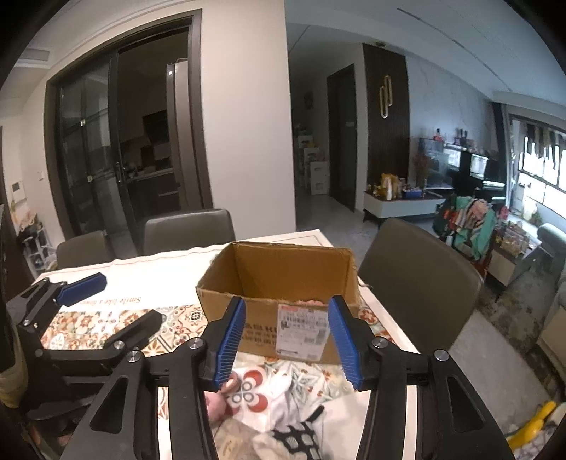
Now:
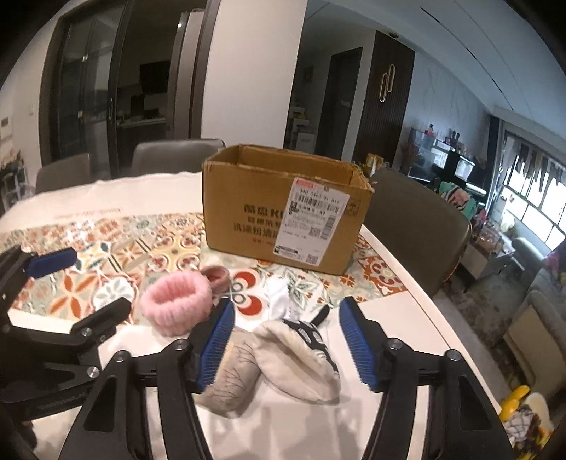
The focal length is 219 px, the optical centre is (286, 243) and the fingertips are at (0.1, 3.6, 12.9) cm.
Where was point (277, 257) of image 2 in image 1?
[281, 355]
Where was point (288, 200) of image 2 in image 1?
[278, 320]
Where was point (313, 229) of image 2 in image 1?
[307, 338]
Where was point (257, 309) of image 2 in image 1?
[263, 406]
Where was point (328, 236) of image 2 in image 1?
[322, 342]
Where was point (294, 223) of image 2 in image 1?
[289, 335]
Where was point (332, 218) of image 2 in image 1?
[323, 330]
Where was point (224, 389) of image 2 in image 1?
out of view
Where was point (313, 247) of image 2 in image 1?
[310, 350]
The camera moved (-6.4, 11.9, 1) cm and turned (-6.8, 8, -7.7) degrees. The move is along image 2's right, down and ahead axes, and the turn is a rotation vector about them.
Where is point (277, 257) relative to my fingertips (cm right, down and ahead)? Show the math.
Same point in image 1: (281, 355)
Lens distortion: too large to triangulate
Depth by eye ≈ 33.3 cm
Right of the camera ≈ -1.2 cm
Down from the camera ≈ 2.0 cm
Offset = (right, down, depth) - fingertips = (-1.2, 2.0, 33.3) - (0.1, 3.6, 12.9) = (-1.3, -1.6, 20.4) cm
Is that point where the fingertips would close? no
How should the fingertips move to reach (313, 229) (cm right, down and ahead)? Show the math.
Same point in image 1: (307, 338)
Lens distortion: too large to triangulate
Depth by eye ≈ 29.5 cm
Right of the camera = (x - centre x) × depth / focal length = (313 - 286) × 29.5 / 219 = 3.6 cm
Down from the camera = (y - centre y) × depth / focal length = (229 - 243) × 29.5 / 219 = -1.9 cm
Offset = (right, down, depth) - fingertips = (3.6, -1.9, 29.5) - (0.1, 3.6, 12.9) = (3.5, -5.5, 16.6) cm
Is that point where the fingertips would close? no
